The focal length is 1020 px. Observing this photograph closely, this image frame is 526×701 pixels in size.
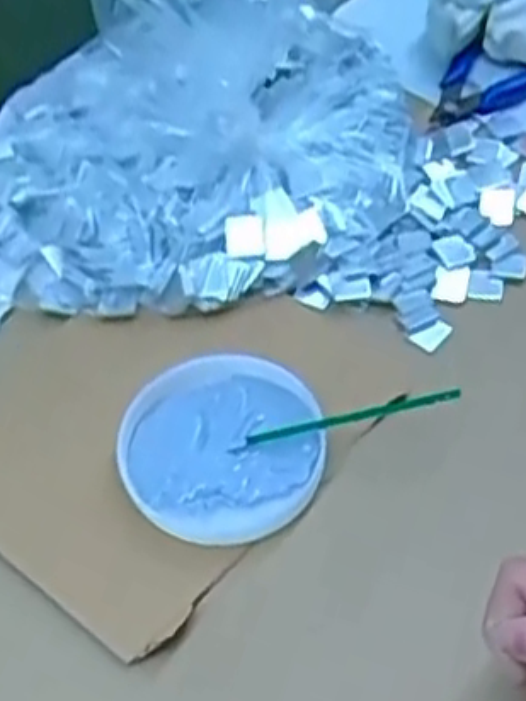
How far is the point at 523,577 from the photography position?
390mm

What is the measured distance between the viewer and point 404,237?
0.59m

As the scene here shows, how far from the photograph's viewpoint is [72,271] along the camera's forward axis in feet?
1.95

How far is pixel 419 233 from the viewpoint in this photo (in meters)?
0.59

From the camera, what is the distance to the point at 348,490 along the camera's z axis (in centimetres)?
52.7

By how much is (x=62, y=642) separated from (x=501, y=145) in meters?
0.39

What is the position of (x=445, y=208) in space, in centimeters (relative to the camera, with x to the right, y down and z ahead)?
(10.7, -8.1, 60.7)

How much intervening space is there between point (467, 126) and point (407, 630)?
0.31m

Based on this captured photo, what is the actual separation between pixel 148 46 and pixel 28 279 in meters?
0.14

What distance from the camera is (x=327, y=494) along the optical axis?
0.52 meters

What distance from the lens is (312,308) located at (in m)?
0.58

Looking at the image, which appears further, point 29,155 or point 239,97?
point 29,155

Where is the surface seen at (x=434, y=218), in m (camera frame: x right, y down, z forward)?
(0.101, -0.075, 0.604)

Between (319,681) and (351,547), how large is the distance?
2.90 inches

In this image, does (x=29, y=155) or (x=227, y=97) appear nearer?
(x=227, y=97)

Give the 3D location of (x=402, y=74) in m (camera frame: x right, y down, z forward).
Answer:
(0.089, -0.167, 0.662)

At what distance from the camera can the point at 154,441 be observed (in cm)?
52.1

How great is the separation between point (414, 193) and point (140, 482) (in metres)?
0.24

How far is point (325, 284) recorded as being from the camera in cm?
58.0

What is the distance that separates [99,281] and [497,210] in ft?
0.76
